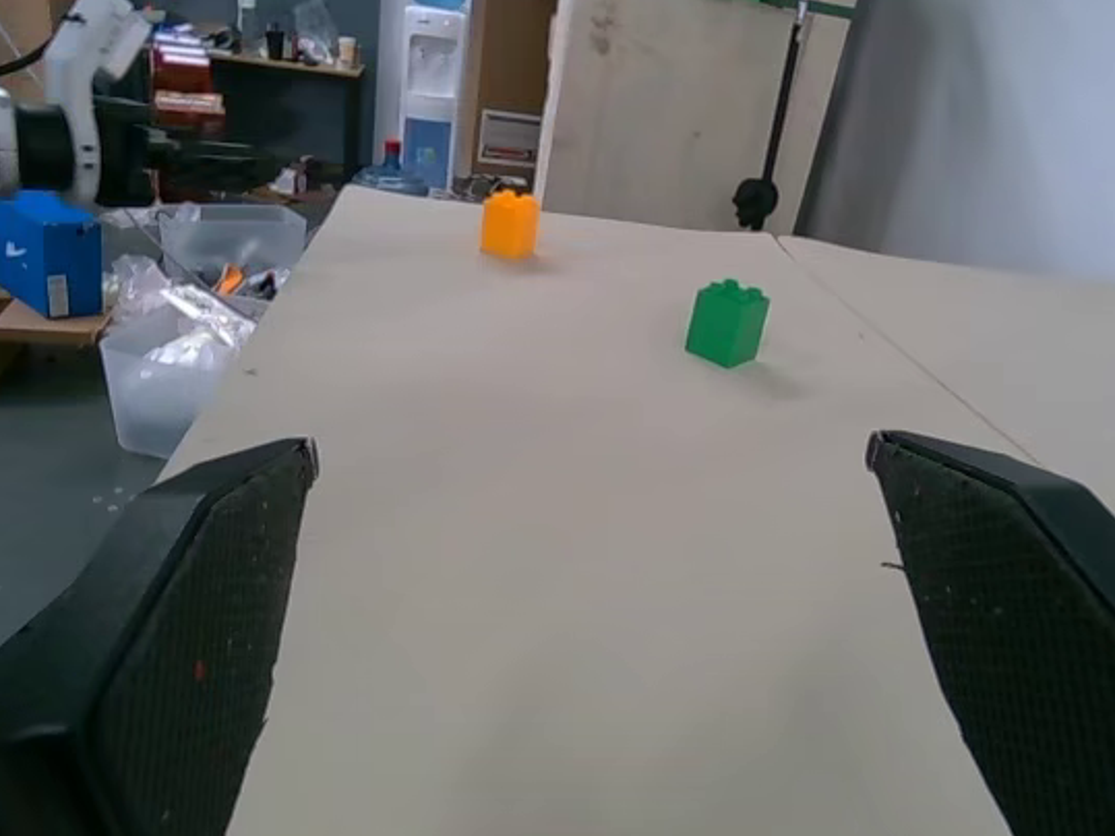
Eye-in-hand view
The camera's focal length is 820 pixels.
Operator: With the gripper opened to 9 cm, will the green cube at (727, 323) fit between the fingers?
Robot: Yep.
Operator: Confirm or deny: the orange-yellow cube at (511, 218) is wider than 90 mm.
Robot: Nope.
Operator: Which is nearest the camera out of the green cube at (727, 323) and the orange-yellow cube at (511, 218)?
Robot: It's the green cube.
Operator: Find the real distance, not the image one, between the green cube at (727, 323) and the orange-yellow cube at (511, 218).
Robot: ~21.2 cm
